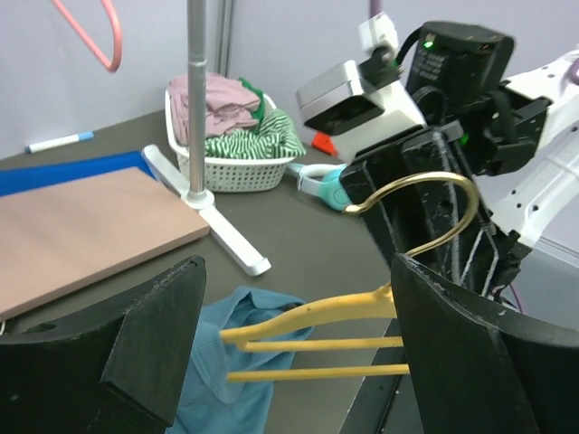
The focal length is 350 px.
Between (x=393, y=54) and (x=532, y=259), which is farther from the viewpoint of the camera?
(x=532, y=259)

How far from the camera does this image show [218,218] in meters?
0.579

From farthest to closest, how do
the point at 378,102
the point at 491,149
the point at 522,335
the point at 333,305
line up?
the point at 491,149
the point at 378,102
the point at 333,305
the point at 522,335

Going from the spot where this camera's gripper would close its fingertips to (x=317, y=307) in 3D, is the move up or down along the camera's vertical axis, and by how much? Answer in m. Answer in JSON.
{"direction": "down", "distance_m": 0.028}

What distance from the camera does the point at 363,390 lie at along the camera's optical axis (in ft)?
1.422

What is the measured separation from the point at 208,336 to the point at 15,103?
0.644 meters

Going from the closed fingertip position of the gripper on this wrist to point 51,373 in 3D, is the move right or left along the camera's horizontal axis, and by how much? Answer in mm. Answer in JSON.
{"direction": "left", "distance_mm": 41}

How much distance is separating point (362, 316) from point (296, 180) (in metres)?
0.583

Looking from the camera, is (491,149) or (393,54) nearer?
(393,54)

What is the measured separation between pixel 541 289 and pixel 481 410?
707 millimetres

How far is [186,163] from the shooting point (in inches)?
24.08

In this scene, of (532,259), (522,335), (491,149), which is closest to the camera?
(522,335)

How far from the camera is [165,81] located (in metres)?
0.856

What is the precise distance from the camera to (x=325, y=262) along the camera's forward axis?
1.907 feet

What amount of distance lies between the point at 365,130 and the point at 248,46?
2.653 ft

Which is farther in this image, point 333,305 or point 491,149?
point 491,149

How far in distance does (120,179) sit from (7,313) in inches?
11.55

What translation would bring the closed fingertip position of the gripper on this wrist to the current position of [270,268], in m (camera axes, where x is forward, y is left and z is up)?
(0.397, 0.038, -0.060)

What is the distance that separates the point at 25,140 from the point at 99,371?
74.9cm

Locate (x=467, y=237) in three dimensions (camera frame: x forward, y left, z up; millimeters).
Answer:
(222, -109, -12)

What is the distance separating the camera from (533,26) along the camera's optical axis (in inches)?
24.52

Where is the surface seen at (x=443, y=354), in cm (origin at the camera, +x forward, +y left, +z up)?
(9.3, -4.0, -3.6)

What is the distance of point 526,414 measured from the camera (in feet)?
0.208

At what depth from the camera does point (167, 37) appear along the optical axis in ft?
2.630

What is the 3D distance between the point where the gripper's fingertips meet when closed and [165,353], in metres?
0.063

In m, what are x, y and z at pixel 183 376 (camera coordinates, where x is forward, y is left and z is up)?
(0.121, 0.038, -0.055)

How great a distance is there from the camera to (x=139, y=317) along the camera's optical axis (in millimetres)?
89
